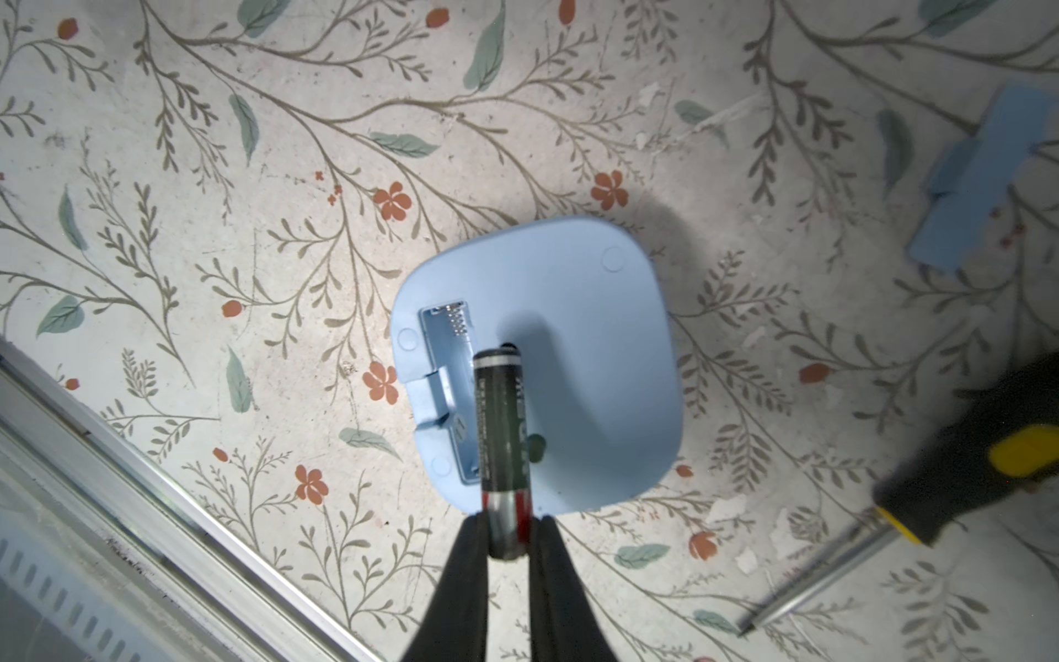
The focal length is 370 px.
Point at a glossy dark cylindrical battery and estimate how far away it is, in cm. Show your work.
Location: (500, 417)
Edge pixels: (479, 454), (528, 451)
Size in the image = √((528 - 479)² + (454 - 451)²) = 49 px
True size ≈ 1.2 cm
Depth = focal length × true size / size in the image = 370 × 1.2 / 49 = 9.1 cm
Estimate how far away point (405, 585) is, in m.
0.186
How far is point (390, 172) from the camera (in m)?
0.157
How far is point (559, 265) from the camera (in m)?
0.115
